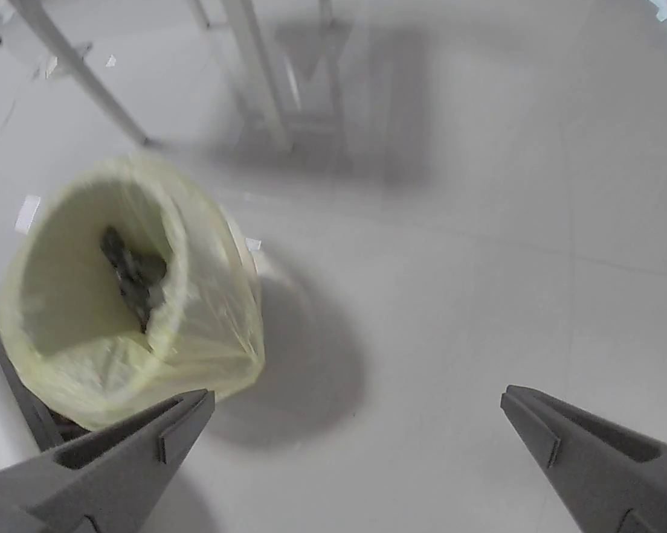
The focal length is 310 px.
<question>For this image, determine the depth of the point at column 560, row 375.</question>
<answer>Around 15.8 inches</answer>
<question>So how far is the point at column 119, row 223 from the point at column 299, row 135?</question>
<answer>Around 13.4 inches</answer>
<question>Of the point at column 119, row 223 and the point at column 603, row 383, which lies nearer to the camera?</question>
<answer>The point at column 119, row 223</answer>
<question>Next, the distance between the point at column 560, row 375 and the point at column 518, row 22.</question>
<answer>Around 31.6 inches</answer>
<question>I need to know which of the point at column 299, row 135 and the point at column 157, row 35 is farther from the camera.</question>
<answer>The point at column 157, row 35</answer>
